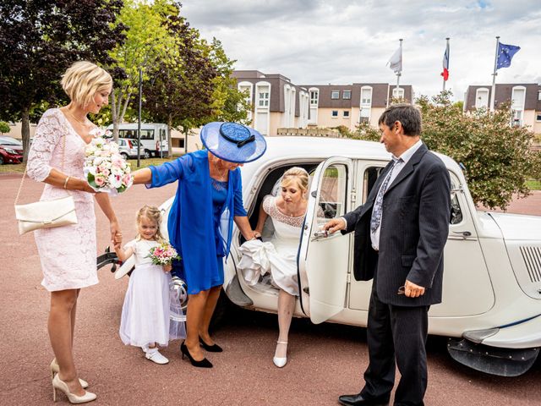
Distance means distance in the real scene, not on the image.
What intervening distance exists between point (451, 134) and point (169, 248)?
821 cm

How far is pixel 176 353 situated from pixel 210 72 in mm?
32140

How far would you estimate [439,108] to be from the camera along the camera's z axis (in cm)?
1161

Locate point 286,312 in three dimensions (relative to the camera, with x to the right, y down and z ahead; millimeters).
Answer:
(145, 960, 3996)

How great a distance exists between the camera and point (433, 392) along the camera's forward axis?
352 centimetres

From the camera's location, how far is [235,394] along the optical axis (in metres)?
3.35

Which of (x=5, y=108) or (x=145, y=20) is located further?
(x=145, y=20)

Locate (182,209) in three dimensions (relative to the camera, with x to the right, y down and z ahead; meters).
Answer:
(-0.70, 0.05, 3.60)

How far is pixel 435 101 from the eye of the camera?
12.3m

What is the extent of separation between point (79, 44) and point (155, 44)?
5.24 metres

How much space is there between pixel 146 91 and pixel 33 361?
3051 cm

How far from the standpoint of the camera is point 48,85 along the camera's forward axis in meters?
19.9

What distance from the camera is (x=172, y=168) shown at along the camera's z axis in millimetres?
3410

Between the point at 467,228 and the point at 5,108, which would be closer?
the point at 467,228

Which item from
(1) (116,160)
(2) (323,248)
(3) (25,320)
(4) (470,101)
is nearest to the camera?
(1) (116,160)

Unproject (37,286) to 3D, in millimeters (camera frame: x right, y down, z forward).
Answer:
(-2811, 1005, 5500)

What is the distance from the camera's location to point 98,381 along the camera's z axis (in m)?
3.44

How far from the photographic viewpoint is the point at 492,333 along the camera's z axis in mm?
3648

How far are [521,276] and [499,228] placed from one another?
0.45 meters

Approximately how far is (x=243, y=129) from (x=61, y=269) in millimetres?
1737

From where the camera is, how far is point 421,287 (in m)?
2.64

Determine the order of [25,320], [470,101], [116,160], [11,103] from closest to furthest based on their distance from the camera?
1. [116,160]
2. [25,320]
3. [11,103]
4. [470,101]

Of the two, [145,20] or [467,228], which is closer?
[467,228]
